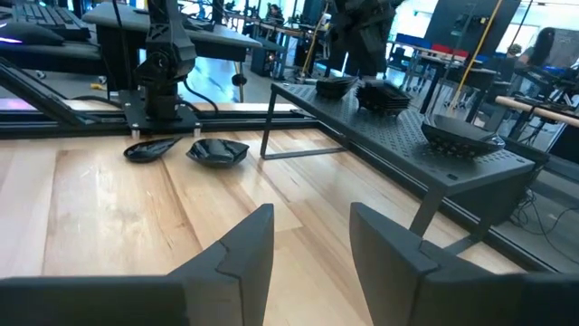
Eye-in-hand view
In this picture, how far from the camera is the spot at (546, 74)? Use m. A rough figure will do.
approximately 2.3 m
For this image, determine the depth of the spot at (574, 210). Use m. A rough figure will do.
approximately 2.1 m
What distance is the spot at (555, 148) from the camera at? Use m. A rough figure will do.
approximately 2.7 m
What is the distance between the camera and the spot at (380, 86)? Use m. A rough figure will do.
approximately 0.4 m
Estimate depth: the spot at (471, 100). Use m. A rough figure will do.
approximately 2.7 m
